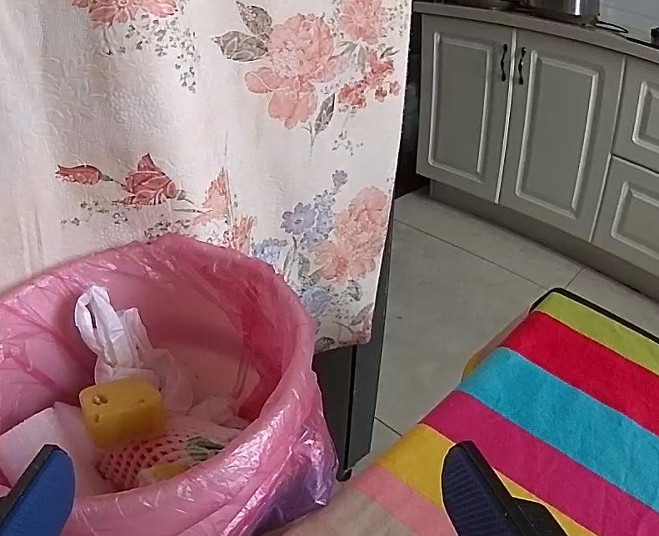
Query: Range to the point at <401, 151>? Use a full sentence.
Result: Along the camera's viewing axis, the point at <401, 151> is 2.174 m out.
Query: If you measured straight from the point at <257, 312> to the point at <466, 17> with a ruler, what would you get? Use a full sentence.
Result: distance from the point at <257, 312> to the point at <466, 17> is roughly 1.635 m
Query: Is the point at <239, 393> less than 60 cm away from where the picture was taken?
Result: yes
